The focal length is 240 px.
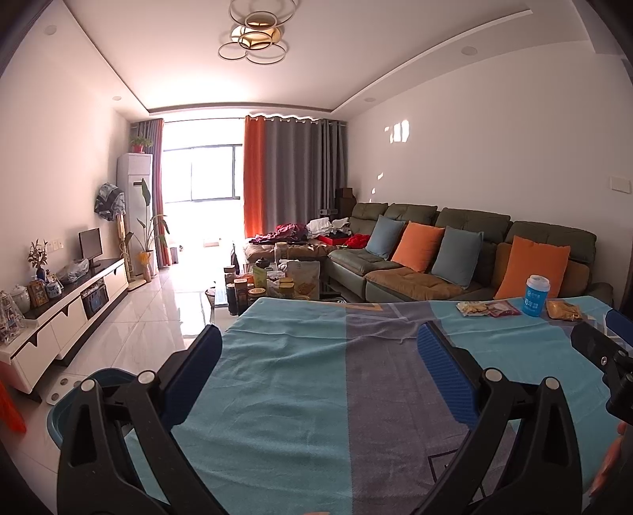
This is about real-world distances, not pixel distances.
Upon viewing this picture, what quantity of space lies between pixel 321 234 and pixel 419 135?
1727 mm

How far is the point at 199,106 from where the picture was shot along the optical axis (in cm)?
274.2

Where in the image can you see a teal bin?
(55, 420)

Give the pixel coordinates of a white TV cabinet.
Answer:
(71, 317)

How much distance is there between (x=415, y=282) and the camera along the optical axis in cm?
154.3

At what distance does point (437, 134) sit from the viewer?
2.058 metres

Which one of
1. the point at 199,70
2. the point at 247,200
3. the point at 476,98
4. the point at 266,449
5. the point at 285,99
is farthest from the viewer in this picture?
the point at 247,200

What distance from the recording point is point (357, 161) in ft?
12.030

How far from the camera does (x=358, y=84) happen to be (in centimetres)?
254.5

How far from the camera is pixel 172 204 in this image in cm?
352.6

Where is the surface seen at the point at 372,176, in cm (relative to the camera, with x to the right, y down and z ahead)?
(75.5, -113.9, 330.6)

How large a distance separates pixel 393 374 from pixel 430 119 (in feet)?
8.778

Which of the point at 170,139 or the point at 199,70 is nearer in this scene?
the point at 199,70

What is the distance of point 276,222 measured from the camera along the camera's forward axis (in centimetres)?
382.3

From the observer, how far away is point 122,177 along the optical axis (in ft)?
7.942

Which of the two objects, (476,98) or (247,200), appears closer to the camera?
(476,98)

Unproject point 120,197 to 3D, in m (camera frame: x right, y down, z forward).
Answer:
(-2.523, -0.733, 2.252)

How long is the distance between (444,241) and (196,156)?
12.718 feet
